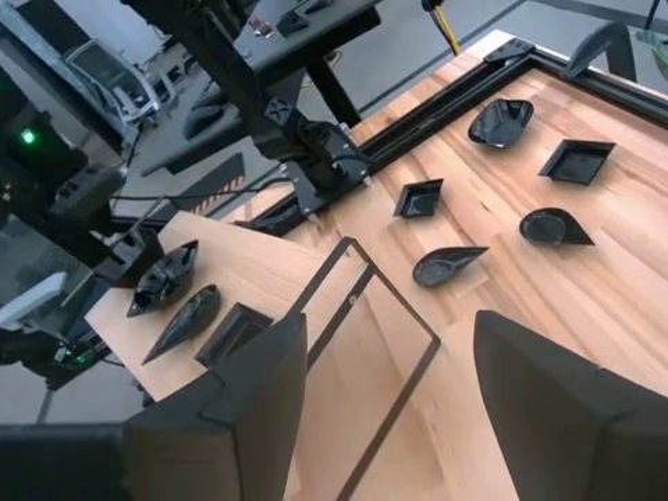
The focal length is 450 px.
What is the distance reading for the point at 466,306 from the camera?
0.476 m

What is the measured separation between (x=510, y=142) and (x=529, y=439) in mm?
567

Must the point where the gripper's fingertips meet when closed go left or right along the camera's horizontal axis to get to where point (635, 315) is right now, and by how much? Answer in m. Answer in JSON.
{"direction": "right", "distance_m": 0.246}

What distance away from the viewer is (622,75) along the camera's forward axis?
1.957 ft

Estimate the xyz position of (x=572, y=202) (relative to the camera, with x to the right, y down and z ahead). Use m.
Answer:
(0.264, -0.053, 0.487)

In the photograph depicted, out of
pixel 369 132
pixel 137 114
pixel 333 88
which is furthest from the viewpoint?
pixel 137 114

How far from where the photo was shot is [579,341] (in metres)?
0.388

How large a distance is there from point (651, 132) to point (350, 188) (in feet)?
1.320

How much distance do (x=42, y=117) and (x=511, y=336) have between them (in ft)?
1.559

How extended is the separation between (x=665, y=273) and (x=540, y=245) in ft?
0.386

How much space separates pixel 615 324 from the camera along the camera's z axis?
14.99 inches

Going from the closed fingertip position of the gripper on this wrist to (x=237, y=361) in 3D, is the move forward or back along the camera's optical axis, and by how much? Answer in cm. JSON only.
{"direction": "back", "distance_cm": 3.2}

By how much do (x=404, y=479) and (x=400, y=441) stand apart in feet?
0.112

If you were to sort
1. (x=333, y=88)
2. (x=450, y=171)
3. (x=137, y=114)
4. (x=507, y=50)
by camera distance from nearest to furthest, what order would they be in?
(x=450, y=171)
(x=507, y=50)
(x=333, y=88)
(x=137, y=114)

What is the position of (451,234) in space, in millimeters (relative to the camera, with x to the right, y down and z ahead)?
(147, -20, 556)

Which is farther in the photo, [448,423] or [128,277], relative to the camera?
[128,277]

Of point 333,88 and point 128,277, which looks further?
point 333,88

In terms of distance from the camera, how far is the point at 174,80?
368.1cm

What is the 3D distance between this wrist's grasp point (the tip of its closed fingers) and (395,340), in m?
0.402

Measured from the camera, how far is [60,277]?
1400mm

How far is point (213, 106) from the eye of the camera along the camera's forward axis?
1157 mm

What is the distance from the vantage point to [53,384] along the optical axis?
836mm

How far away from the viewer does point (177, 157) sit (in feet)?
3.798

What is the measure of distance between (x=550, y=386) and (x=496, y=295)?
16.36 inches

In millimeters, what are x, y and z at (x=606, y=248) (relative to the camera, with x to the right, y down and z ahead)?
(268, -2, 431)

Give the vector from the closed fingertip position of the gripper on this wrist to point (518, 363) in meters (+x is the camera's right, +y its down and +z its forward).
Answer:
(0.019, 0.002, -0.027)

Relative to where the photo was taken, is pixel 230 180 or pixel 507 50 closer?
pixel 507 50
